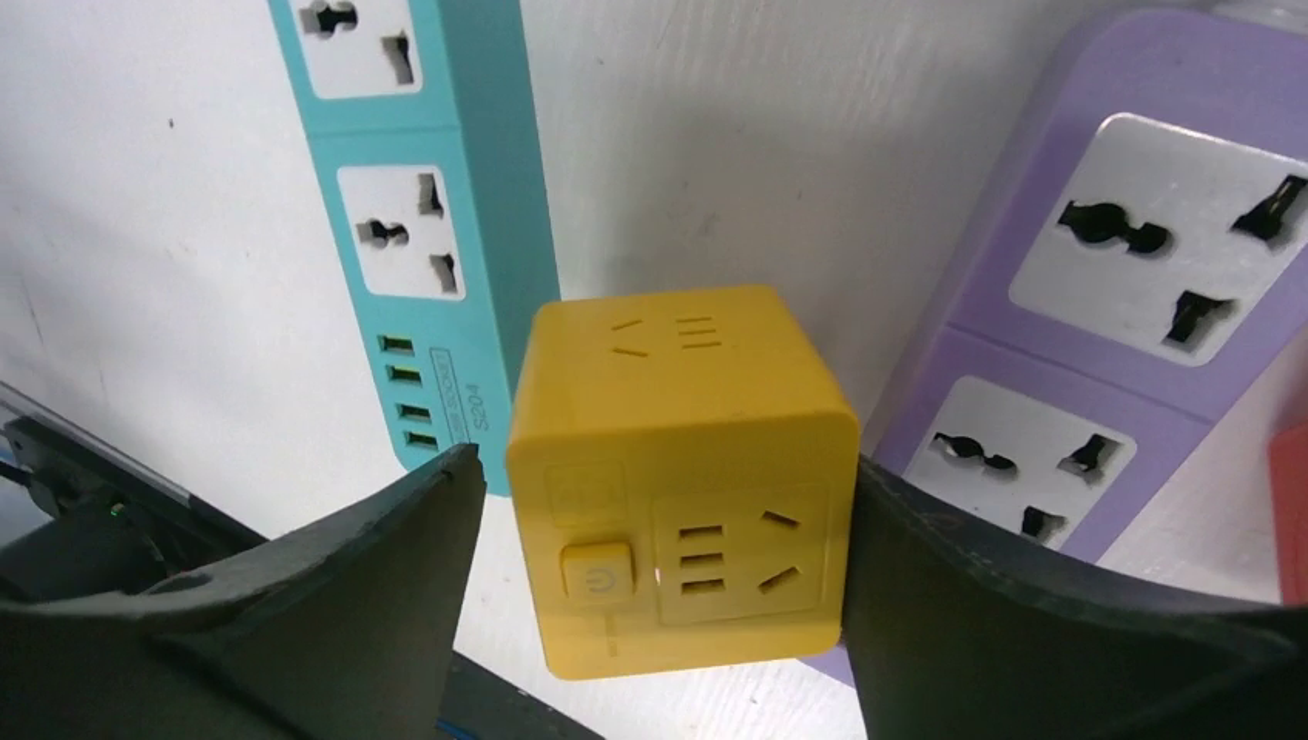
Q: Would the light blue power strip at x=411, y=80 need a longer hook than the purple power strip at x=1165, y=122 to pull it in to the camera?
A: Yes
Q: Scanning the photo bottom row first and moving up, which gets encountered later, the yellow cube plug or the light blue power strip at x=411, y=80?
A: The light blue power strip
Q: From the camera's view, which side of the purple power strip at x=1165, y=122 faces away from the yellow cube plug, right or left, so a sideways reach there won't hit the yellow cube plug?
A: Right
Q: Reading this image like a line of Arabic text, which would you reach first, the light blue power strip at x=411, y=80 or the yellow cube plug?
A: The yellow cube plug
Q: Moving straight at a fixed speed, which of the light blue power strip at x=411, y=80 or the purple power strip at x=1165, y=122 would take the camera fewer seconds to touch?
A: The purple power strip
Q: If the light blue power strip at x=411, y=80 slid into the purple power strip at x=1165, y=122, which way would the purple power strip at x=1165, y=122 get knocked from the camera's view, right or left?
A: Right
